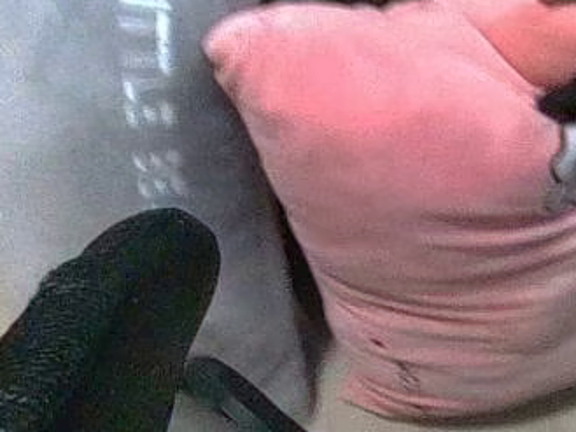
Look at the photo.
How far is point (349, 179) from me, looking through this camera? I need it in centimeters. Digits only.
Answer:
36.2
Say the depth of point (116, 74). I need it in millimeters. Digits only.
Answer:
353
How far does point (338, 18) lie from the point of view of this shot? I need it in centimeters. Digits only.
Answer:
33.2
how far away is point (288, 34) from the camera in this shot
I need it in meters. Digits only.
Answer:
0.327
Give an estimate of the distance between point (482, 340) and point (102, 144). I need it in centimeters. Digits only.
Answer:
26.2
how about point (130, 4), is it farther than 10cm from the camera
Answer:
Yes.
